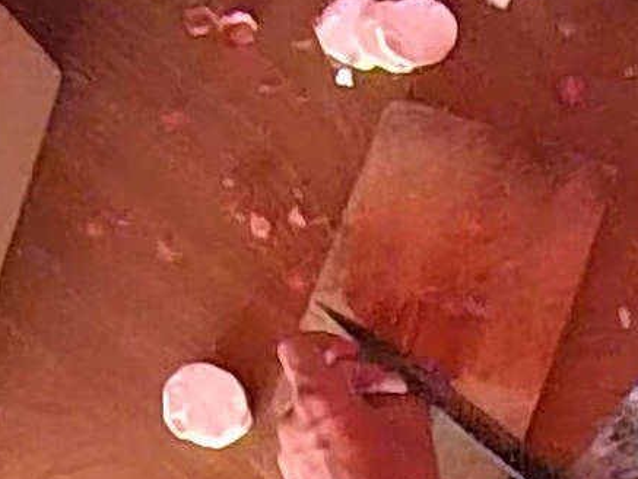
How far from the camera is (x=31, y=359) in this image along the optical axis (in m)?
0.650

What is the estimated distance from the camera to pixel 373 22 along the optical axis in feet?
2.186

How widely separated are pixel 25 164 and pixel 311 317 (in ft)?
0.644

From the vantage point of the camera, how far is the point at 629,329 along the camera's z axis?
0.613 m

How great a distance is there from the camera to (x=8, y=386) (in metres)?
0.650

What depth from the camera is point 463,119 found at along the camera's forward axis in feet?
2.099

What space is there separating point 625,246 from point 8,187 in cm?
35.4

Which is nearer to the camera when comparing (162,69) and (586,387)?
(586,387)

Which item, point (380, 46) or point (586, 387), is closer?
point (586, 387)

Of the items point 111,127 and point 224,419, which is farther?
point 111,127

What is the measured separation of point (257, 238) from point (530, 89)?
18.1 centimetres

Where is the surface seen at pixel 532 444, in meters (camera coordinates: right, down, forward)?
(0.115, 0.111, 0.590)

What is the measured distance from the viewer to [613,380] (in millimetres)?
608

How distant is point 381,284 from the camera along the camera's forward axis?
61.8cm

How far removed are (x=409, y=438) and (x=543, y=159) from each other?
188 mm

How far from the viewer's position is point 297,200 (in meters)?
0.654

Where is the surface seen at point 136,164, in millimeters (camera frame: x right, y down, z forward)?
(-109, -45, 680)

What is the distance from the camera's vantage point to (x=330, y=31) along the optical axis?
67.1 centimetres

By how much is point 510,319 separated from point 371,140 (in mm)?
134

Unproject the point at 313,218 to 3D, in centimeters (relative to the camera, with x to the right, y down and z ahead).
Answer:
(-0.3, -1.2, 65.0)

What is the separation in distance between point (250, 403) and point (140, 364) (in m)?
0.068
